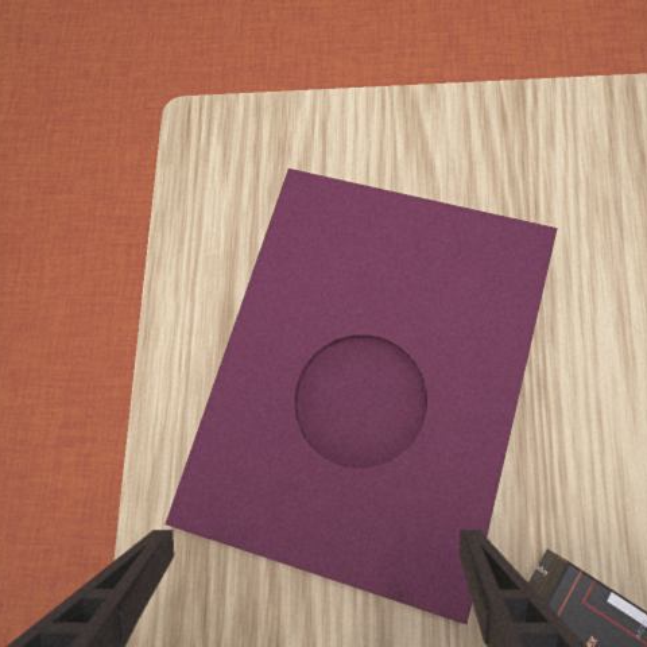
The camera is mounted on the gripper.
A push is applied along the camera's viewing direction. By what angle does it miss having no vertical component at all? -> approximately 73°
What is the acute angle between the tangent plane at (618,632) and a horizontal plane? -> approximately 0°
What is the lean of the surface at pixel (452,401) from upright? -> approximately 90°
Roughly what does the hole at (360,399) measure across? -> approximately 2 inches
